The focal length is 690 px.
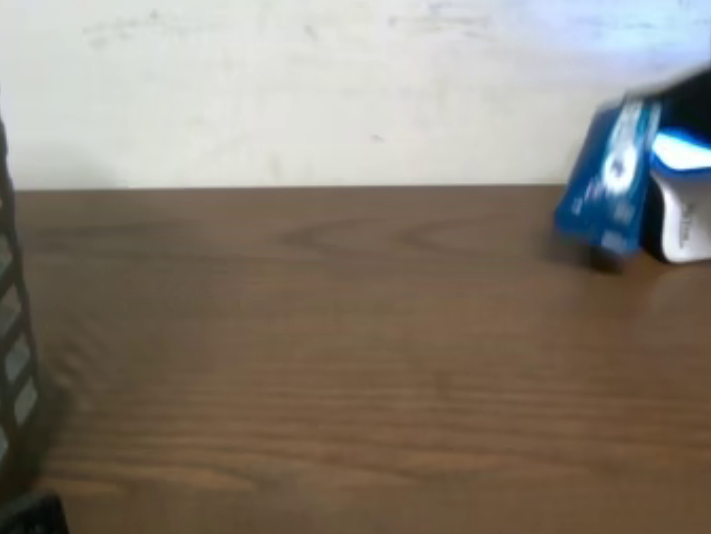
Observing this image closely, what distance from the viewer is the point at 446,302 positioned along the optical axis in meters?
0.457

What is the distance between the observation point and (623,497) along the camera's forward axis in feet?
1.021

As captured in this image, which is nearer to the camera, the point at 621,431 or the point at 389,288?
the point at 621,431

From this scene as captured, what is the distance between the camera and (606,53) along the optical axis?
57.7 cm

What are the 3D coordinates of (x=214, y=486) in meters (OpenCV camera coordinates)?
(-0.067, 0.104, 0.325)

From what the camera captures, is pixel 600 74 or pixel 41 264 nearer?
pixel 41 264

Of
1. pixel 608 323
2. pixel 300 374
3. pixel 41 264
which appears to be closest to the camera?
pixel 300 374

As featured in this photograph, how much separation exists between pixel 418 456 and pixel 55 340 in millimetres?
240

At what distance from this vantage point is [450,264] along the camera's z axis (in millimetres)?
502

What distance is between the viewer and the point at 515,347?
0.413 metres

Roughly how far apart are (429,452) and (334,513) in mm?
59

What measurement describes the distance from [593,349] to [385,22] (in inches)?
12.48

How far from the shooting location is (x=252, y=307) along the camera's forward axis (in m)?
0.459

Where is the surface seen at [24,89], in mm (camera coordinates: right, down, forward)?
(-276, -148, 589)

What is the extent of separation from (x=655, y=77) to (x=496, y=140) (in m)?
0.146

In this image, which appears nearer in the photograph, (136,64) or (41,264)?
(41,264)

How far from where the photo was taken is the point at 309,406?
37.2 cm

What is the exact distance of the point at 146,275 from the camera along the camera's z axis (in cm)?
49.8

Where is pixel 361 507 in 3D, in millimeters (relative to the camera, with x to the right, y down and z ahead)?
(3, 111, 312)

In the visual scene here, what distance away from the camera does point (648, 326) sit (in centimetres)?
42.9

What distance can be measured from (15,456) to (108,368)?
3.22 inches

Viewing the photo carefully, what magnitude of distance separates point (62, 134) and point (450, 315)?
1.260 ft

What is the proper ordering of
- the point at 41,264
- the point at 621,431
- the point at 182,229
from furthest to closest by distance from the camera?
1. the point at 182,229
2. the point at 41,264
3. the point at 621,431
